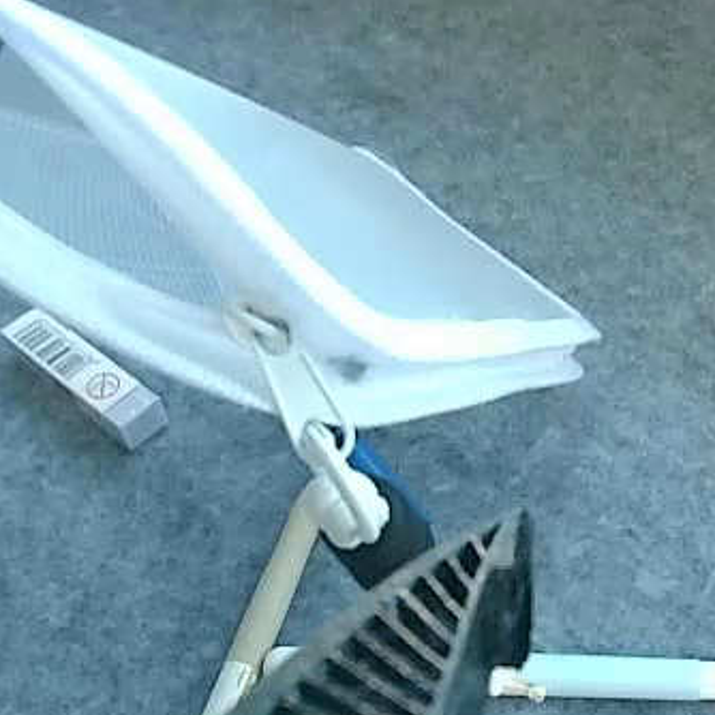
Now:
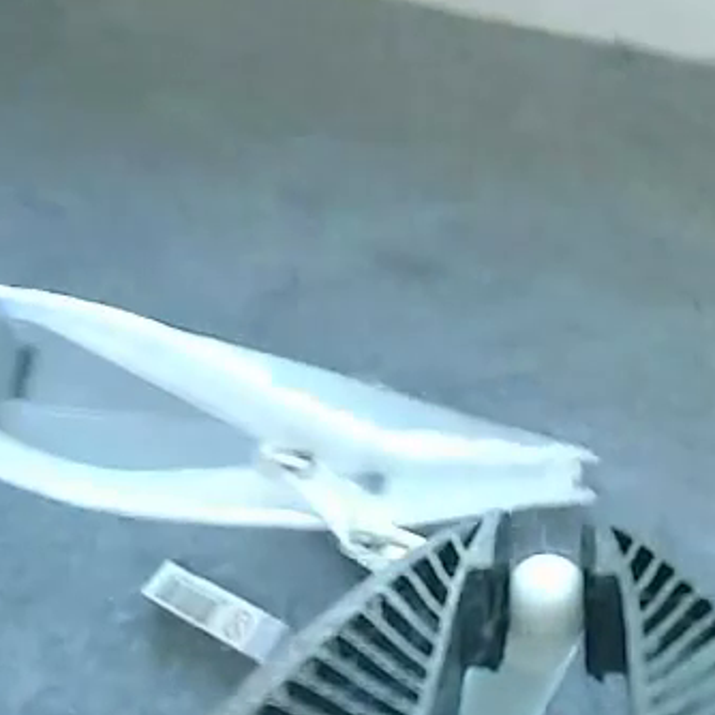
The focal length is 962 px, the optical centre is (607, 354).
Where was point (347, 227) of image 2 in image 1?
[320, 45]
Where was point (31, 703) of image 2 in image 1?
out of view
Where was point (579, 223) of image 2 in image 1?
[563, 104]
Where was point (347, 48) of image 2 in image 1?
out of view
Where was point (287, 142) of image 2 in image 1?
out of view
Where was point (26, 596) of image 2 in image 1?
out of view
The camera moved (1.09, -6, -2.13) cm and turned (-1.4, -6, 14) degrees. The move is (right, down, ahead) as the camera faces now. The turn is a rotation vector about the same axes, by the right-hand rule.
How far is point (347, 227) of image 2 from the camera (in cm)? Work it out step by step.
Match in image 1: (320, 45)
Lens distortion: small
Corrected for the turn = (320, 45) rotated by (1.4, 6, -14) degrees = (357, 94)
Disparity in y = 94 - 227 = -133 px
Pixels from centre = 94 - 354 = -260 px
Depth = (focal length * move down - pixels from centre * move ahead) / disparity = (962 * (-6) - (-260) * (-2.13)) / (-133) = (-5772 - 553.8) / (-133) = -6325.8 / (-133) = 47.6 cm
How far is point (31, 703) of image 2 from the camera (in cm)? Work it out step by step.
Match in image 1: out of view, so can't triangulate
Depth: about 35.2 cm
